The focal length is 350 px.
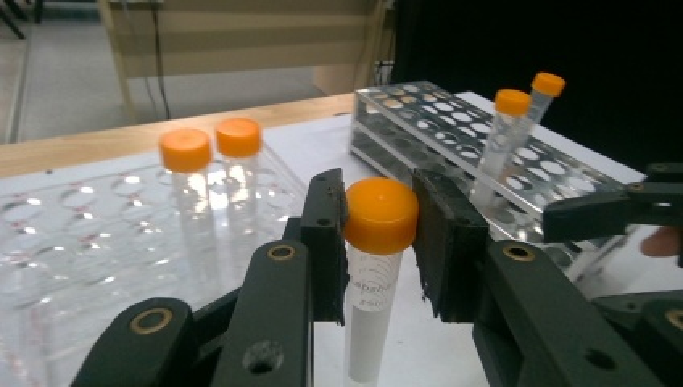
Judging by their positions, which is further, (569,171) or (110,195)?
(569,171)

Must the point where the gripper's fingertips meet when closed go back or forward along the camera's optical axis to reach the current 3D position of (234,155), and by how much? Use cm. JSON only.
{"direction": "forward", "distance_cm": 5.0}

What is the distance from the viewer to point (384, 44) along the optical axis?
1741 mm

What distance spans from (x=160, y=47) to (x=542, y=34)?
130.5 centimetres

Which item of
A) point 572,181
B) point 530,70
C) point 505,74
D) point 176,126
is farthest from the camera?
point 505,74

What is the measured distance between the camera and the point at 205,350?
2.47 inches

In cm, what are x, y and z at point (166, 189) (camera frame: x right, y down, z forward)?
(-10.1, -0.2, 20.2)

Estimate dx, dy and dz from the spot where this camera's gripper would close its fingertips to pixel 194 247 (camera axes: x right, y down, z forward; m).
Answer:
(-0.084, 0.025, 0.063)

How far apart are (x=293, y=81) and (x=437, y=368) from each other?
2.351 m

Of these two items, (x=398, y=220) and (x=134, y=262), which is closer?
(x=398, y=220)

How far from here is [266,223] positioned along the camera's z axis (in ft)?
0.638

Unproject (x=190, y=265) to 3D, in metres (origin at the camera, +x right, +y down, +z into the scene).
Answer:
(-0.079, 0.038, 0.184)

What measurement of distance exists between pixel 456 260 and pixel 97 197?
19.3 centimetres

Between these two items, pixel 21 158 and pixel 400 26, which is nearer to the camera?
pixel 21 158

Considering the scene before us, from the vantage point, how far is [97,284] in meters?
0.152

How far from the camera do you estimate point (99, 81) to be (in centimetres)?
204.0

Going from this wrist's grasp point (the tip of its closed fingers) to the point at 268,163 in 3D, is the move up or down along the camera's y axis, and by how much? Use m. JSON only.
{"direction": "up", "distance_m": 0.022}

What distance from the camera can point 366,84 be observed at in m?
1.827

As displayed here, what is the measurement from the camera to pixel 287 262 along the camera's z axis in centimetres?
6.8

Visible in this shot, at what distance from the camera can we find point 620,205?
174mm

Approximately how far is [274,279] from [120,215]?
157 mm

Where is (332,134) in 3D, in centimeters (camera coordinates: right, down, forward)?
(-1.1, -7.1, 42.5)

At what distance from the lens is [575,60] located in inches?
37.43

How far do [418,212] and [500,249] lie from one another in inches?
1.27

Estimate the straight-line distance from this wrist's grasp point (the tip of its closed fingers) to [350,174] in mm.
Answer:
251

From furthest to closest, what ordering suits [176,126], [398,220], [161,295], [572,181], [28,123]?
1. [28,123]
2. [176,126]
3. [572,181]
4. [161,295]
5. [398,220]

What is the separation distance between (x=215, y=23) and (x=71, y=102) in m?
1.033
